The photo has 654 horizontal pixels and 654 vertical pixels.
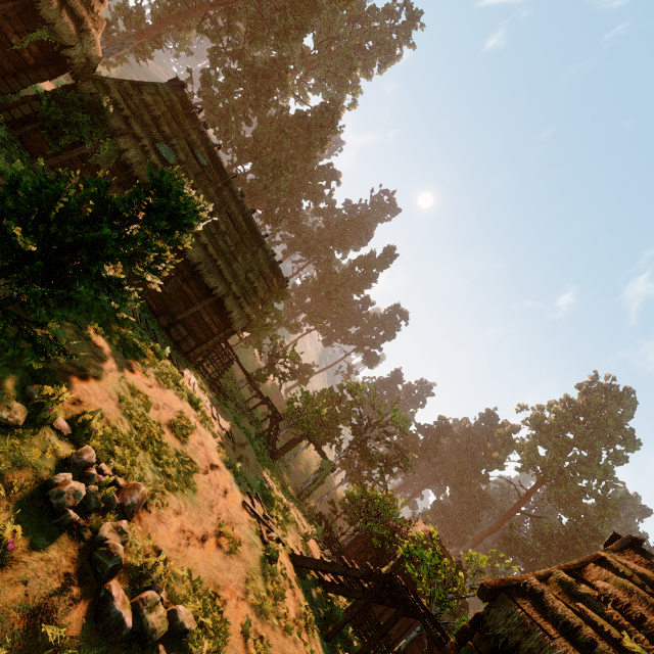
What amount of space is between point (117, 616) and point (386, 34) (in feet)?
258

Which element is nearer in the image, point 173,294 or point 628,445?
point 173,294

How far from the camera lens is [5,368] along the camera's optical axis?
4625mm

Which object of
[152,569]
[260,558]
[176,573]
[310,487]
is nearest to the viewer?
[152,569]

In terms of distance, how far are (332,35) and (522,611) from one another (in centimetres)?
6836

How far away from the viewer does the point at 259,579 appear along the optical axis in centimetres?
723

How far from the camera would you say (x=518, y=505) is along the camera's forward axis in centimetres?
5341

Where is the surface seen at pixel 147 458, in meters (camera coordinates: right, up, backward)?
(-3.64, -2.67, -6.64)

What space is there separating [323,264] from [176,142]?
1708 inches

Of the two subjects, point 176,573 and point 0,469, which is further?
point 176,573

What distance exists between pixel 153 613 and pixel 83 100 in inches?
631

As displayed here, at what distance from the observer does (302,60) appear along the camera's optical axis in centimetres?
4619

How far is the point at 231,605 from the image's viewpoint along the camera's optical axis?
5.98 metres

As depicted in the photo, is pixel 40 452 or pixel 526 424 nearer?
pixel 40 452

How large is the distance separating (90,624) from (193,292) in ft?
48.3

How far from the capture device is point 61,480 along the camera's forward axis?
430cm

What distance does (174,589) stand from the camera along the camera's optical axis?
5.03 meters

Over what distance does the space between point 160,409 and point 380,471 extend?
96.3 feet

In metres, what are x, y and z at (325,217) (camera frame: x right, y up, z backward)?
(-0.30, 21.50, -64.00)

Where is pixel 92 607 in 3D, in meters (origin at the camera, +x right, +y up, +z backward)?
(-2.77, -3.31, -3.86)

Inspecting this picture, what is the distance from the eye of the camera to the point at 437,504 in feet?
197

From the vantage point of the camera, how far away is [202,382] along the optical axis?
57.0ft

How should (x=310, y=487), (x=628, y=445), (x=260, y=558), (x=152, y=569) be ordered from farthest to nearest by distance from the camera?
(x=628, y=445) → (x=310, y=487) → (x=260, y=558) → (x=152, y=569)
